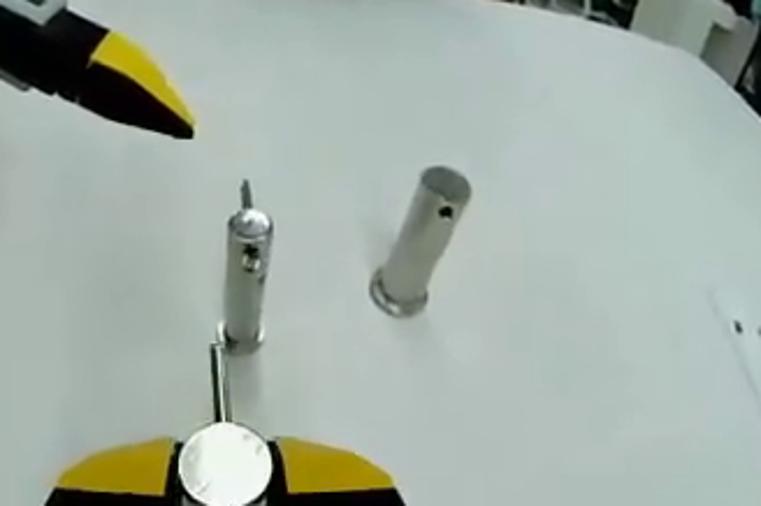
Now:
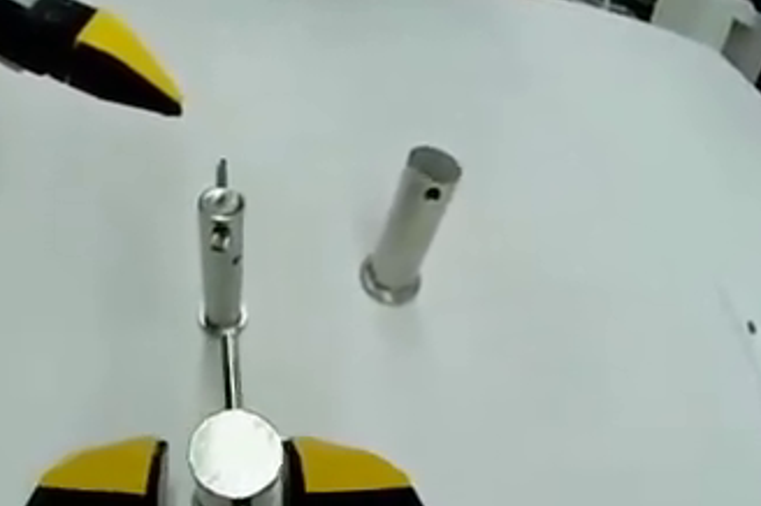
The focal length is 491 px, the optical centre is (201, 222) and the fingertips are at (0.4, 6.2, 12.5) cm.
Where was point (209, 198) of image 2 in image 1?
[240, 221]
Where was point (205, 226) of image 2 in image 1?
[234, 247]
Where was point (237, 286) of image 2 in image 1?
[258, 303]
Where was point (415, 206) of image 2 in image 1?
[427, 223]
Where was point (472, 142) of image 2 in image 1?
[475, 155]
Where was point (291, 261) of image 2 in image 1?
[302, 275]
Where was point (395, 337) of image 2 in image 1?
[403, 349]
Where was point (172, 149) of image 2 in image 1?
[170, 165]
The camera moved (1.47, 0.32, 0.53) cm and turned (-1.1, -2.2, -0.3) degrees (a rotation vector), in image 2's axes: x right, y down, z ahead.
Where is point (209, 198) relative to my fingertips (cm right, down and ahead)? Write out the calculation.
In image 1: (240, 221)
Lens distortion: small
Corrected for the turn = (240, 221) rotated by (1.1, 2.2, 0.3) degrees = (259, 212)
Shift in x = 259 - 209 = 50 px
Pixels from centre = 259 - 201 = 58 px
Depth = (focal length × move right - pixels from centre × move ahead) / shift = (491 × 1.47 - 58 × 0.53) / 50 = (721.77 - 30.74) / 50 = 691.03 / 50 = 13.8 cm
Right of the camera = (x - centre x) × depth / focal length = (209 - 201) × 13.8 / 491 = 0.2 cm
Down from the camera = (y - centre y) × depth / focal length = (198 - 222) × 13.8 / 491 = -0.7 cm
Offset = (right, down, depth) - fingertips = (0.2, -0.7, 13.8) - (0.4, 6.2, 12.5) = (-0.2, -6.9, 1.3) cm
Would closing now pinch that exact spot? no
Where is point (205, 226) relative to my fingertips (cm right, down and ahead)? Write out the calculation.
In image 1: (234, 247)
Lens distortion: small
Corrected for the turn = (234, 247) rotated by (1.1, 2.2, 0.3) degrees = (253, 238)
Shift in x = 253 - 205 = 48 px
Pixels from centre = 253 - 201 = 52 px
Depth = (focal length × move right - pixels from centre × move ahead) / shift = (491 × 1.47 - 52 × 0.53) / 48 = (721.77 - 27.56) / 48 = 694.21 / 48 = 14.5 cm
Right of the camera = (x - centre x) × depth / focal length = (205 - 201) × 14.5 / 491 = 0.1 cm
Down from the camera = (y - centre y) × depth / focal length = (226 - 222) × 14.5 / 491 = 0.1 cm
Offset = (right, down, depth) - fingertips = (0.1, 0.1, 14.5) - (0.4, 6.2, 12.5) = (-0.3, -6.1, 2.0) cm
Would closing now pinch that exact spot? no
